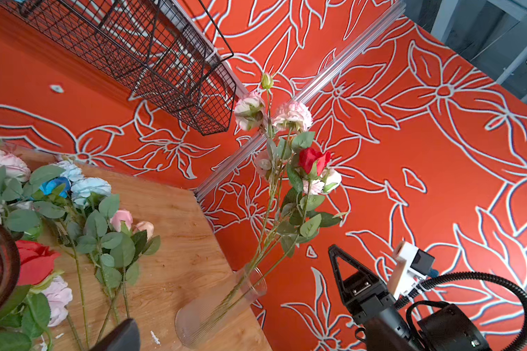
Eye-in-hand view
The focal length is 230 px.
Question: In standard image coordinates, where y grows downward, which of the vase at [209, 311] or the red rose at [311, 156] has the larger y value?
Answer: the vase

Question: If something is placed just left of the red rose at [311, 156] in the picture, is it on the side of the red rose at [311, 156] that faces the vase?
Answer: yes

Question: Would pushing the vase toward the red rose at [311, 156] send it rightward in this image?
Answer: yes

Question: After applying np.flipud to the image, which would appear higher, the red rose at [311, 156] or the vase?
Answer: the vase

